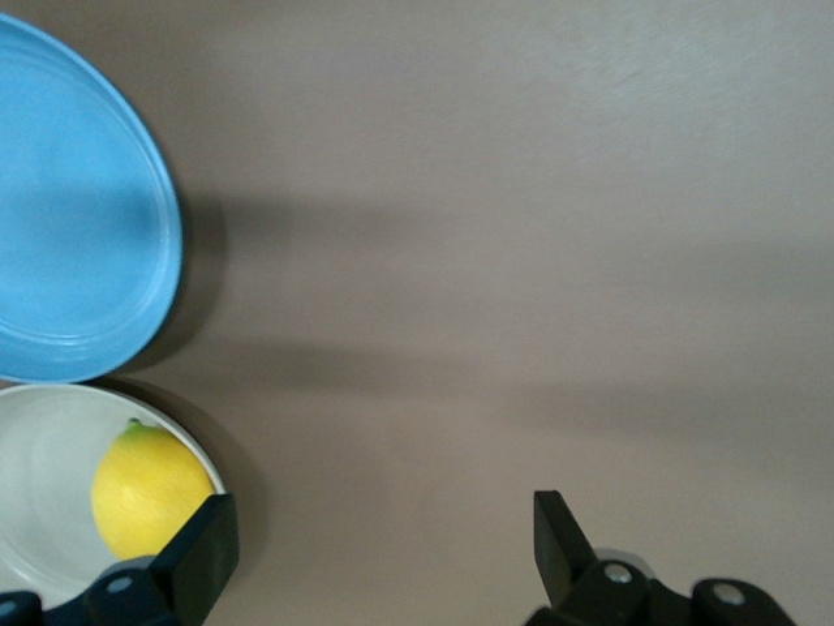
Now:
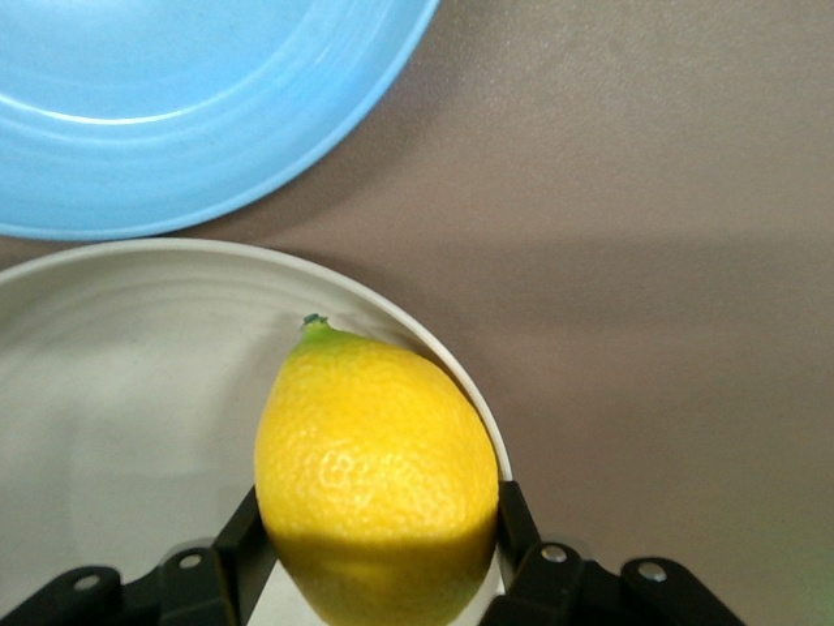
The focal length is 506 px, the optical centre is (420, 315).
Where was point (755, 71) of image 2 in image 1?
[352, 316]
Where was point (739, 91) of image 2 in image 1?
[345, 325]
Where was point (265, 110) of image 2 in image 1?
[106, 325]
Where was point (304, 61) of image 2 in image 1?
[122, 306]
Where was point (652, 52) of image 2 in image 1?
[296, 304]
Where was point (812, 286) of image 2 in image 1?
[405, 422]
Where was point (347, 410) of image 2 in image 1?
[117, 464]
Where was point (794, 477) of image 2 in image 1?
[415, 523]
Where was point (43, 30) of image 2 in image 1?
[20, 282]
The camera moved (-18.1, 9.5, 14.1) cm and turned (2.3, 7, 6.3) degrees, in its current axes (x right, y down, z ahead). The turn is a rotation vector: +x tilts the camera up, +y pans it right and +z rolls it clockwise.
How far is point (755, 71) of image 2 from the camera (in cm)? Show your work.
Match in image 1: (352, 316)
Lens distortion: small
With the camera's turn undone = (352, 316) rotated by (-2.3, -7, -6.3) degrees = (289, 348)
Shift in x = 289 - 755 = -466 px
Pixels from centre = 289 - 420 = -131 px
Depth = (focal length * move right - pixels from centre * move ahead) / shift = (506 * (-18.1) - (-131) * 14.1) / (-466) = (-9158.6 - (-1847.1)) / (-466) = -7311.5 / (-466) = 15.7 cm
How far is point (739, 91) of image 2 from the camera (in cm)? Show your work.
Match in image 1: (345, 325)
Lens distortion: small
With the camera's turn undone = (345, 325) rotated by (-2.3, -7, -6.3) degrees = (283, 358)
Shift in x = 283 - 739 = -456 px
Pixels from centre = 283 - 420 = -137 px
Depth = (focal length * move right - pixels from centre * move ahead) / shift = (506 * (-18.1) - (-137) * 14.1) / (-456) = (-9158.6 - (-1931.7)) / (-456) = -7226.9 / (-456) = 15.8 cm
